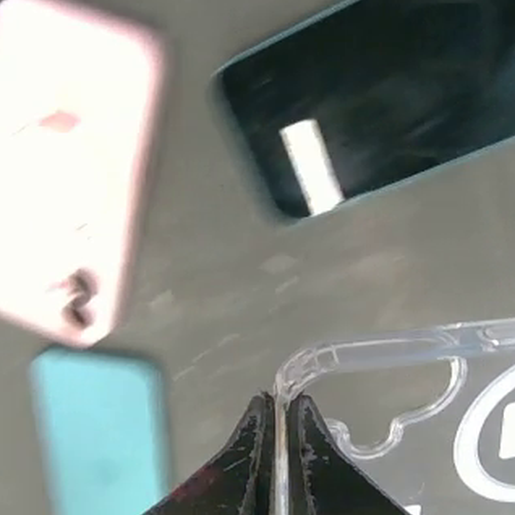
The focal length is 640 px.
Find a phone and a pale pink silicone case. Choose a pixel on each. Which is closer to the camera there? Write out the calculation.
Phone: pixel (483, 46), depth: about 23.2 cm
Pale pink silicone case: pixel (72, 72), depth: about 26.7 cm
Comparison: 23.2 < 26.7
Answer: phone
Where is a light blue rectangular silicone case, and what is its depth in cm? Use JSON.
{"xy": [97, 402], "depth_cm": 34.1}
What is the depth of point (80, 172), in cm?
28.5
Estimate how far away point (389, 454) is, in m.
0.156
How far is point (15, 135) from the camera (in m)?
0.285
